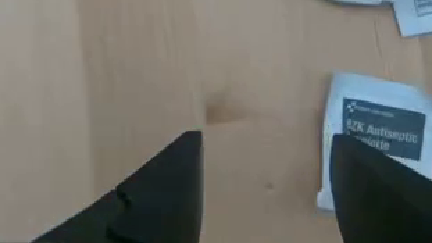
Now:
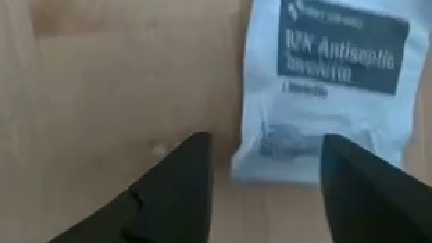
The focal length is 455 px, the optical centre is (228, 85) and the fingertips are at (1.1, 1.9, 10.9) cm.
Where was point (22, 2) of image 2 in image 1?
[201, 100]
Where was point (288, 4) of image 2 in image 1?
[347, 104]
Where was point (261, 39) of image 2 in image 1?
[333, 124]
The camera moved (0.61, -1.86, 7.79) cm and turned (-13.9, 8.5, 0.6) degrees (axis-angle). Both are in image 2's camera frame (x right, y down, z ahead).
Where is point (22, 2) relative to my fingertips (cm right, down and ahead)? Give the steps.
Same point in image 1: (201, 100)
Lens distortion: small
Corrected for the turn = (201, 100) rotated by (13.9, -8.5, -0.6) degrees = (130, -12)
Parallax in x = 130 - 22 = 108 px
Pixels from centre = 130 - 228 = -98 px
Depth = (focal length × move right - pixels from centre × move ahead) / parallax = (455 × 0.61 - (-98) × 7.79) / 108 = (277.55 - (-763.42)) / 108 = 1040.97 / 108 = 9.6 cm
Right of the camera = (x - centre x) × depth / focal length = (22 - 228) × 9.6 / 455 = -4.3 cm
Down from the camera = (y - centre y) × depth / focal length = (2 - 85) × 9.6 / 455 = -1.8 cm
Offset = (right, down, depth) - fingertips = (-4.3, -1.8, 9.6) - (1.1, 1.9, 10.9) = (-5.4, -3.7, -1.3) cm
Is that point where the fingertips would close? no
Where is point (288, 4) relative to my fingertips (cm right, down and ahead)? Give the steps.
Same point in image 1: (347, 104)
Lens distortion: small
Corrected for the turn = (347, 104) rotated by (13.9, -8.5, -0.6) degrees = (278, -8)
Parallax in y = -8 - 4 = -12 px
Pixels from centre = -8 - 85 = -93 px
Depth = (focal length × move down - pixels from centre × move ahead) / parallax = (455 × (-1.86) - (-93) × 7.79) / (-12) = (-846.3 - (-724.47)) / (-12) = -121.83 / (-12) = 10.2 cm
Right of the camera = (x - centre x) × depth / focal length = (288 - 228) × 10.2 / 455 = 1.3 cm
Down from the camera = (y - centre y) × depth / focal length = (4 - 85) × 10.2 / 455 = -1.8 cm
Offset = (right, down, depth) - fingertips = (1.3, -1.8, 10.2) - (1.1, 1.9, 10.9) = (0.2, -3.7, -0.7) cm
Is that point where the fingertips would close? no
